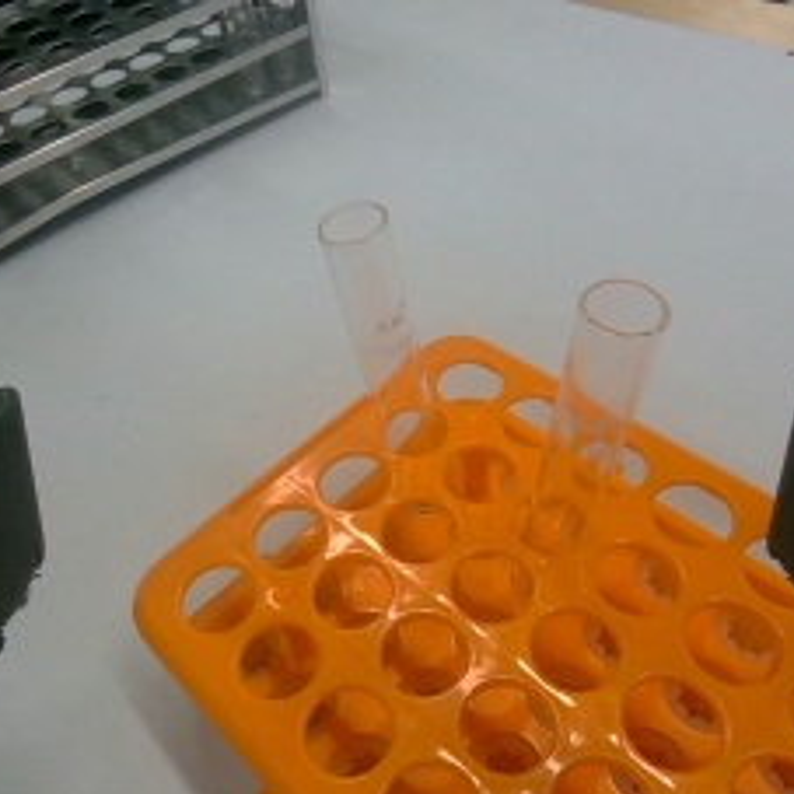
1. If the photo were rotated 180 degrees, which side would the test tube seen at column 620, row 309 end up on, right or left?
(a) left (b) right
a
2. Would lifting the test tube straight up in the picture leave it on the right side of the image?
(a) no (b) yes
b
